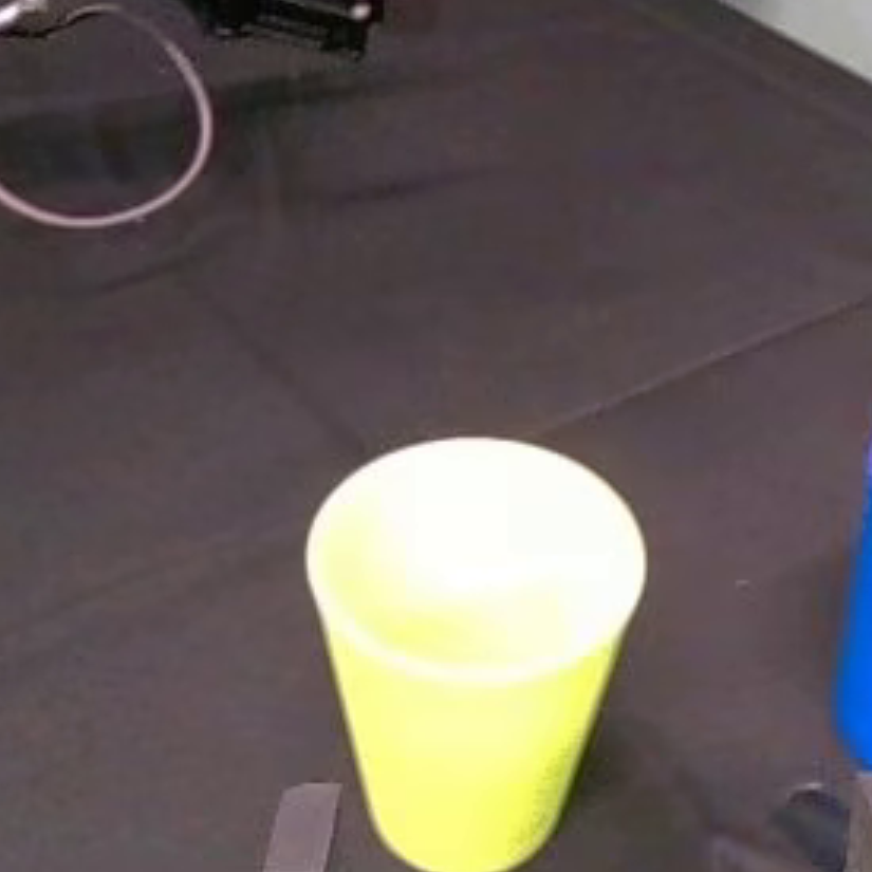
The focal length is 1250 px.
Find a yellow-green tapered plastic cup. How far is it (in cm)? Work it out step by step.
Location: (477, 562)
Endpoints: (444, 441), (547, 837)
Size in the image = √((547 - 444)² + (837 - 441)²) = 409 px
Actual size ≈ 9.0 cm
Distance = focal length × actual size / size in the image = 1250 × 9.0 / 409 = 27.5 cm
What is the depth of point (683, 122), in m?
0.569
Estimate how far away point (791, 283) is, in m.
0.470
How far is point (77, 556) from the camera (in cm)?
34.3
